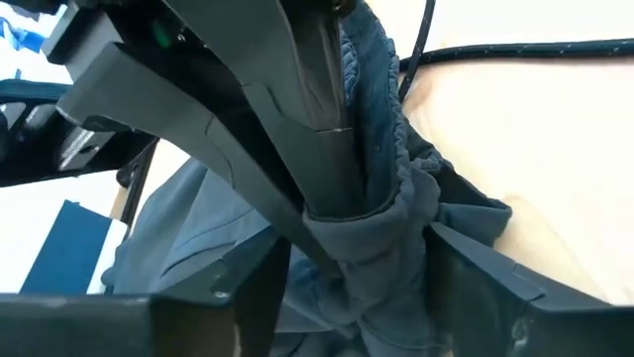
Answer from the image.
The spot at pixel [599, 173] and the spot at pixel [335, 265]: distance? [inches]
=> 3.3 inches.
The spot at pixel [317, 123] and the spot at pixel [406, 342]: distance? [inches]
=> 2.9 inches.
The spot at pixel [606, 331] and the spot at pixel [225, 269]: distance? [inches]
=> 2.6 inches.
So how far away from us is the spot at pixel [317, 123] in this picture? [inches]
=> 2.5 inches.
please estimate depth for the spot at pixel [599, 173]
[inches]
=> 3.8 inches.
